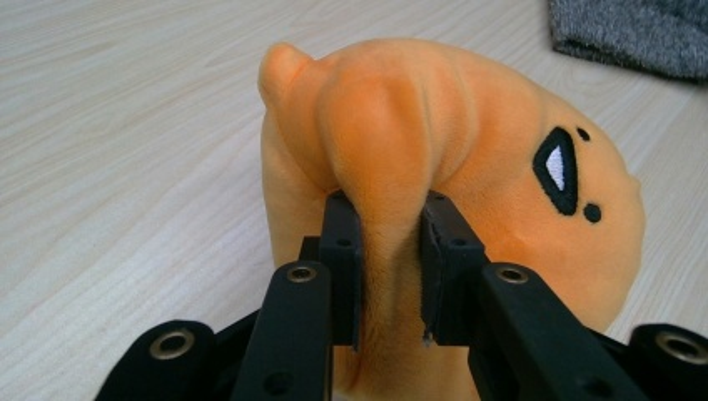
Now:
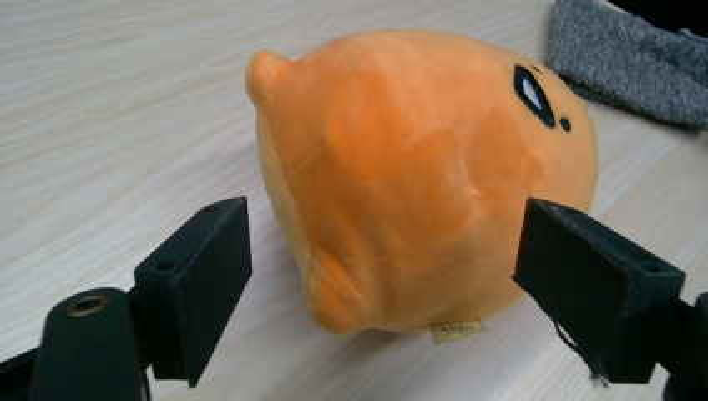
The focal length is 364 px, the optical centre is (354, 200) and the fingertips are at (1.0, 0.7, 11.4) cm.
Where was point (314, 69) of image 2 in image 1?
[339, 69]
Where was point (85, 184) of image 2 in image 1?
[94, 215]
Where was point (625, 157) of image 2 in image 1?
[641, 119]
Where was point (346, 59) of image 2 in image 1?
[375, 63]
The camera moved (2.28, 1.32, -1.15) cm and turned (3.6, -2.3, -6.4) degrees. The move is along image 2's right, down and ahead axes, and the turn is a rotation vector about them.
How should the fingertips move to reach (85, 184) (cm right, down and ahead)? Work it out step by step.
Match in image 1: (94, 215)
Lens distortion: small
Without the rotation = (94, 215) rotated by (-3.6, 2.3, 6.4) degrees = (114, 210)
Parallax in x = 114 − 85 = 29 px
Pixels from centre = 114 − 354 = -240 px
Depth = (focal length × move right − pixels from centre × move ahead) ÷ parallax = (364 × 2.28 − (-240) × (-1.15)) ÷ 29 = (829.92 − 276) ÷ 29 = 553.92 ÷ 29 = 19.1 cm
Right of the camera ≈ -14.3 cm
Down from the camera ≈ -0.9 cm
From the fingertips = (right, down, depth) − fingertips = (-14.3, -0.9, 19.1) − (1.0, 0.7, 11.4) = (-15.3, -1.6, 7.7) cm
Between the fingers? no
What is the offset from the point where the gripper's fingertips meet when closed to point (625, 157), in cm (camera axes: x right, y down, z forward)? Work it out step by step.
Match in image 1: (641, 119)
Lens distortion: small
Without the rotation = (641, 119) rotated by (-3.6, 2.3, 6.4) degrees = (669, 174)
Parallax in x = 669 − 625 = 44 px
Pixels from centre = 669 − 354 = 315 px
Depth = (focal length × move right − pixels from centre × move ahead) ÷ parallax = (364 × 2.28 − 315 × (-1.15)) ÷ 44 = (829.92 − (-362.25)) ÷ 44 = 1192.17 ÷ 44 = 27.1 cm
Right of the camera ≈ 20.5 cm
Down from the camera ≈ -3.2 cm
From the fingertips = (right, down, depth) − fingertips = (20.5, -3.2, 27.1) − (1.0, 0.7, 11.4) = (19.5, -3.9, 15.7) cm
Between the fingers? no
